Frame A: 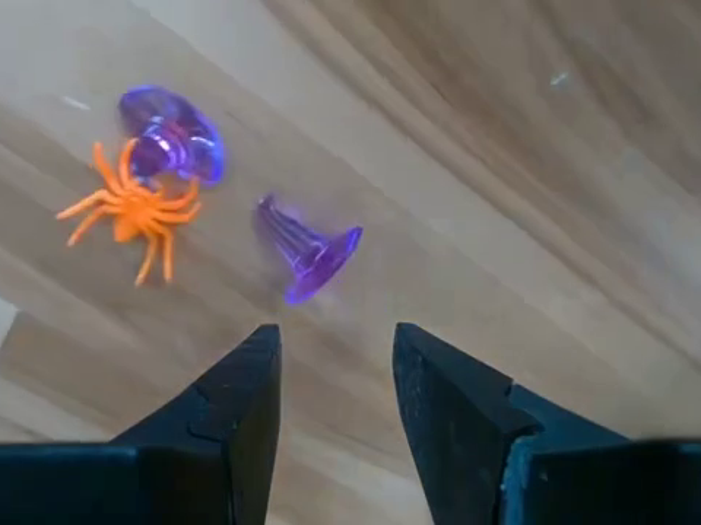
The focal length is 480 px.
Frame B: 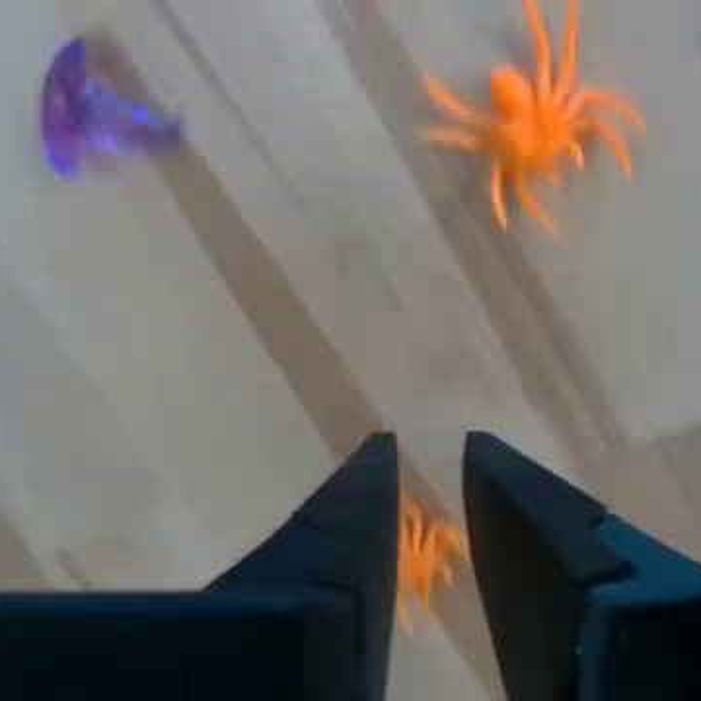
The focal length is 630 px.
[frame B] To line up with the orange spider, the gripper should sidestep right.
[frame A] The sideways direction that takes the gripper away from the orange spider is right.
